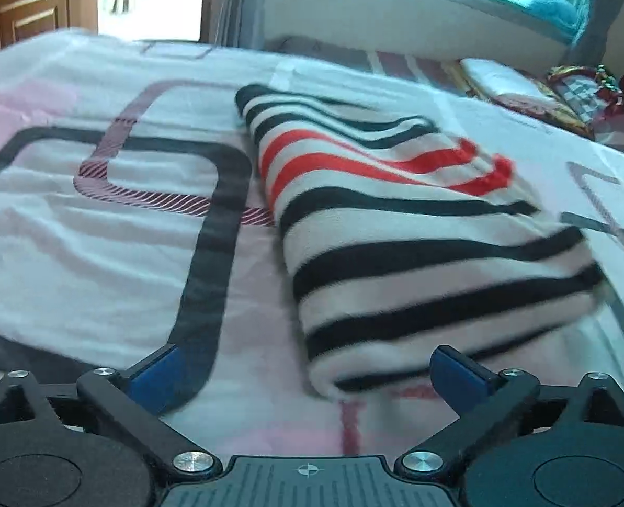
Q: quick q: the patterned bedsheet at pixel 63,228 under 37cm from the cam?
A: yes
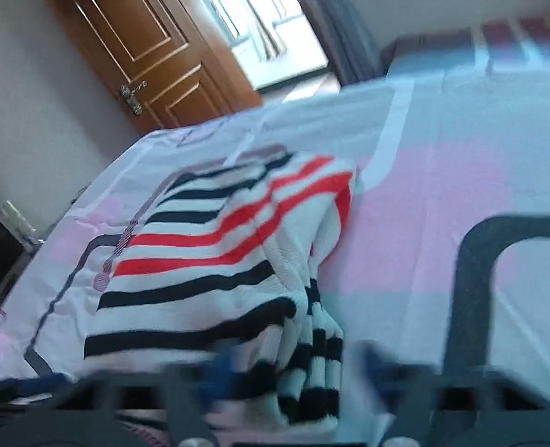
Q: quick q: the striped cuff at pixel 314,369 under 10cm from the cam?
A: no
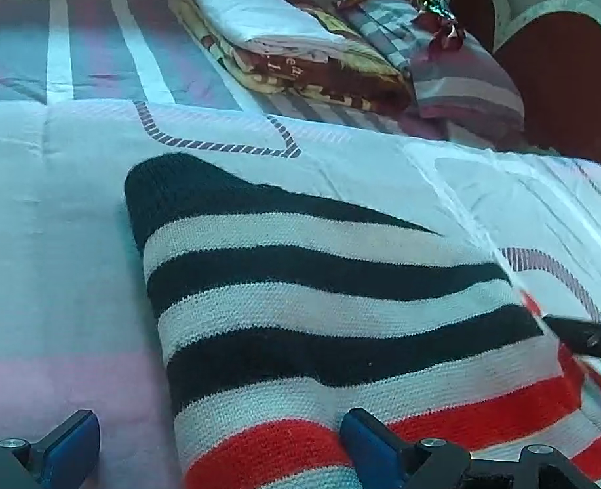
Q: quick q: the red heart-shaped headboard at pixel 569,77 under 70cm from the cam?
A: no
